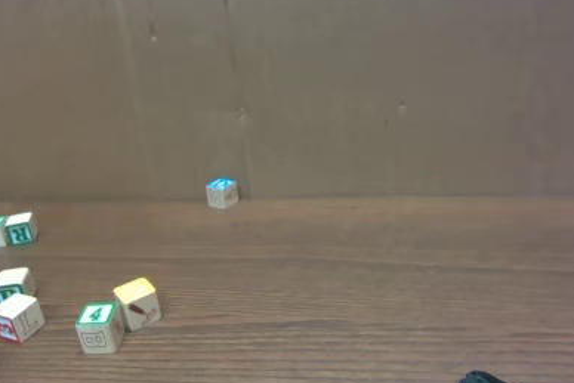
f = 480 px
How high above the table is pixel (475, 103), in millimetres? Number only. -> 112
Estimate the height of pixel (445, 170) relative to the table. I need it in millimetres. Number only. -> 35
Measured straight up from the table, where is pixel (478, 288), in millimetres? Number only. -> 0
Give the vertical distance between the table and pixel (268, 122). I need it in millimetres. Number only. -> 104
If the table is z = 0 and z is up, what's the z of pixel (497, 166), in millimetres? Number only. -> 38
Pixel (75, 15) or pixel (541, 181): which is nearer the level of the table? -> pixel (541, 181)
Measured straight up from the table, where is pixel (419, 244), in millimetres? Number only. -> 0
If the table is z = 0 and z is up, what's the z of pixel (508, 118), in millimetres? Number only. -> 94
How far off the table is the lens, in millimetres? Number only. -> 256
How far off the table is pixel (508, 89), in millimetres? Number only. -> 126
